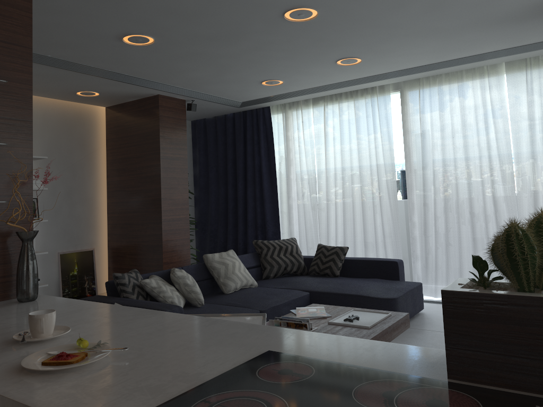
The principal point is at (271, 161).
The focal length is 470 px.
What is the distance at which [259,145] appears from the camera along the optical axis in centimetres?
687

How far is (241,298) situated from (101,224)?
109 inches

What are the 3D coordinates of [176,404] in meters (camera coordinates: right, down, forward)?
(-0.21, 0.52, 1.01)

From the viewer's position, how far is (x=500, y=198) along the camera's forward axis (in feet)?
16.4

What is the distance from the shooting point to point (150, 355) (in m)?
1.36

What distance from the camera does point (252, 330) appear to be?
1.58m

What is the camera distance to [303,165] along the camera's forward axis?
21.1 ft

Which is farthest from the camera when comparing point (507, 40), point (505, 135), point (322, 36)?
point (505, 135)

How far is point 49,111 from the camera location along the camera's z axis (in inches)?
226

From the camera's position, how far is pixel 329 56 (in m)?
4.49

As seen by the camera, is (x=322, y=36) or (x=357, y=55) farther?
(x=357, y=55)

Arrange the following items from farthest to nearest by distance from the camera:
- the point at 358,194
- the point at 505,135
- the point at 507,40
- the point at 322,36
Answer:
the point at 358,194 > the point at 505,135 > the point at 507,40 > the point at 322,36

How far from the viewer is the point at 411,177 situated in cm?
553

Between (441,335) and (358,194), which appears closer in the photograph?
(441,335)

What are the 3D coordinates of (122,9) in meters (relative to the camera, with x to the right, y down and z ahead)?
(-1.03, -1.05, 3.22)

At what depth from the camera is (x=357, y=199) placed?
600cm

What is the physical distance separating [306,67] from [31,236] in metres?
3.98

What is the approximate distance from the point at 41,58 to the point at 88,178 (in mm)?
2288

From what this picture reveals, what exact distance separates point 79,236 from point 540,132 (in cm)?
546

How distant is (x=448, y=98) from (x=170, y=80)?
3137mm

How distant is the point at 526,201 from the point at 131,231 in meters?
4.54

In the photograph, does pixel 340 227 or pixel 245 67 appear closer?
pixel 245 67

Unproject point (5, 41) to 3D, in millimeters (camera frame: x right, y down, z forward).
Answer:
(-1387, -627, 2444)
